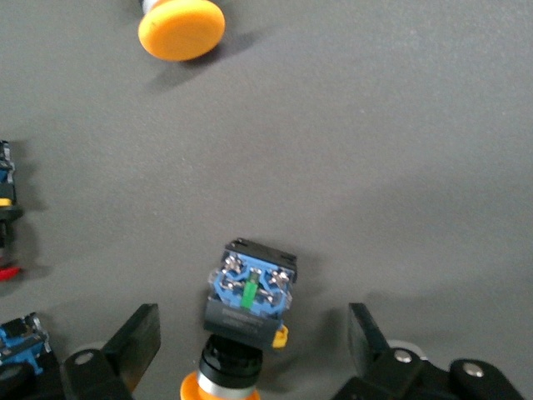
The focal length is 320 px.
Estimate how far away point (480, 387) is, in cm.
8.8
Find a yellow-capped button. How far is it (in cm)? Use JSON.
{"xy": [180, 29], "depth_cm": 13.7}
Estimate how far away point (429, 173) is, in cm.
15.2
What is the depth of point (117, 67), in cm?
16.8
